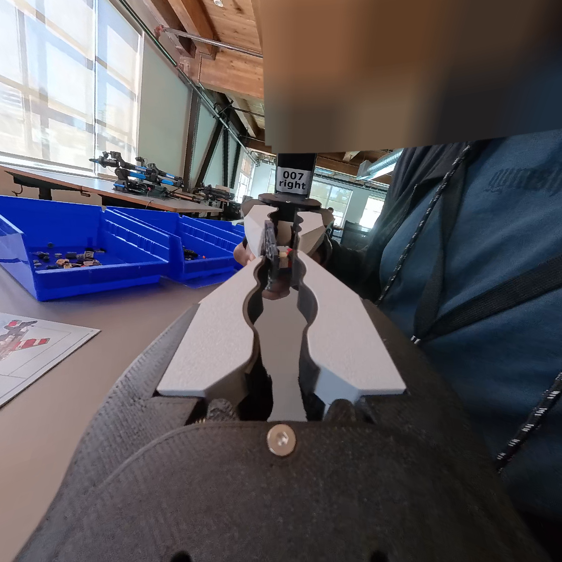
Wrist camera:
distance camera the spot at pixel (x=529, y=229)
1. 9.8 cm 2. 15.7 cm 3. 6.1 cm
2
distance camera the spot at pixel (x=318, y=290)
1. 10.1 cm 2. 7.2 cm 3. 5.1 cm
1
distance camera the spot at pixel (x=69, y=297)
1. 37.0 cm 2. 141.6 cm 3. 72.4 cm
1
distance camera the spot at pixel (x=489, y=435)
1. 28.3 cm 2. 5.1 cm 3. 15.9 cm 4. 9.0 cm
3
